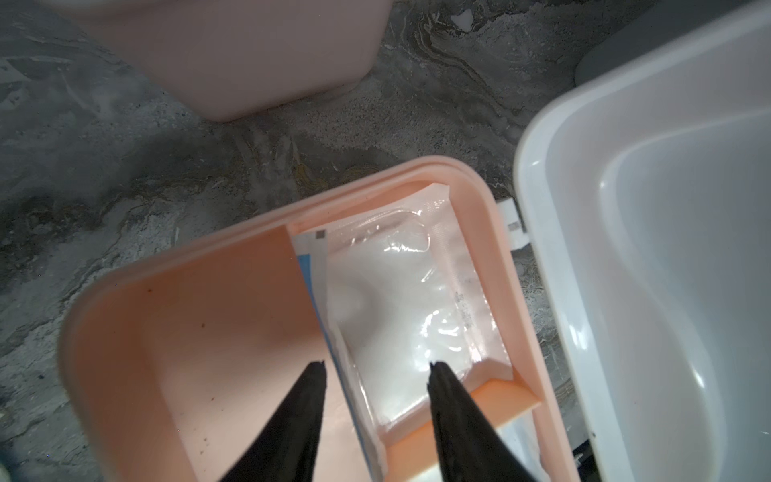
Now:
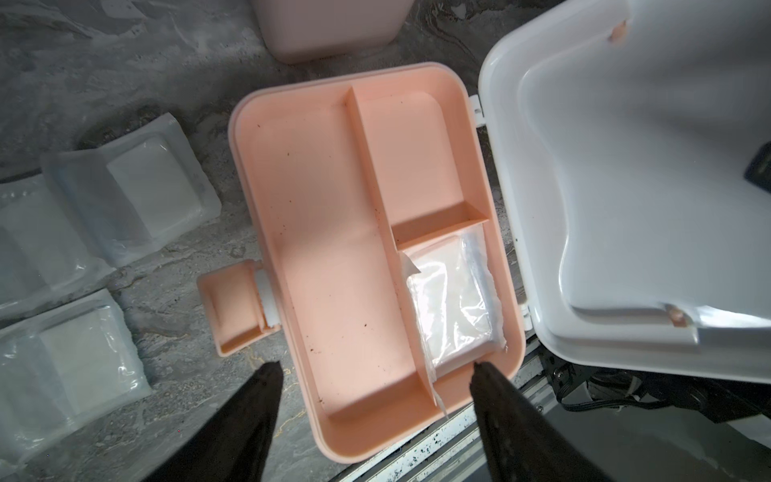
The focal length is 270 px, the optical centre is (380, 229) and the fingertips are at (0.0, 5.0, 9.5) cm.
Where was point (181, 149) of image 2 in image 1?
[79, 255]
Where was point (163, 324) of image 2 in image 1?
[70, 479]
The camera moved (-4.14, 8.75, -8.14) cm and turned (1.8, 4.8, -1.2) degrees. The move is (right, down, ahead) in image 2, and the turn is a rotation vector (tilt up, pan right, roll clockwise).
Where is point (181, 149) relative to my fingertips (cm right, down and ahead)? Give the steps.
In image 1: (79, 255)
Lens distortion: small
Without the rotation = (79, 255) rotated by (-1.8, -4.8, 1.2) degrees = (21, 260)
Disparity in x = 21 - 181 = -160 px
Pixels from centre = 21 - 380 = -359 px
Depth = (focal length * move right - pixels from centre * move ahead) / disparity = (270 * (-4.14) - (-359) * (-8.14)) / (-160) = (-1117.8 - 2922.26) / (-160) = -4040.06 / (-160) = 25.3 cm
Right of the camera ≈ -18.6 cm
Down from the camera ≈ -7.0 cm
Offset = (right, down, depth) - fingertips = (-18.6, -7.0, 25.3) - (0.0, 5.0, 9.5) = (-18.6, -12.0, 15.8) cm
Would the fingertips close on that exact spot? no
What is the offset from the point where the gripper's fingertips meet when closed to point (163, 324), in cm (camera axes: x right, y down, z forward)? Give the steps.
In image 1: (70, 479)
Lens distortion: small
Without the rotation = (70, 479) rotated by (-1.8, -4.8, 1.2) degrees = (-6, 518)
Disparity in y = 518 - 324 = 194 px
Pixels from centre = 518 - 229 = 289 px
Depth = (focal length * move down - pixels from centre * move ahead) / disparity = (270 * 8.75 - 289 * (-8.14)) / 194 = (2362.5 - (-2352.46)) / 194 = 4714.96 / 194 = 24.3 cm
Right of the camera ≈ -19.5 cm
Down from the camera ≈ 8.1 cm
Offset = (right, down, depth) - fingertips = (-19.5, 8.1, 24.3) - (0.0, 5.0, 9.5) = (-19.5, 3.1, 14.8) cm
Would the fingertips close on that exact spot? no
